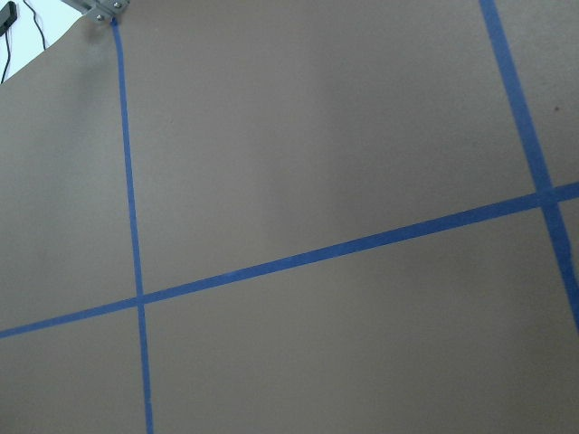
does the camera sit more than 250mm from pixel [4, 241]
Yes.
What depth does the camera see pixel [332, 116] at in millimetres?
372mm.
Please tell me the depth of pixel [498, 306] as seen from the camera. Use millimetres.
289mm.
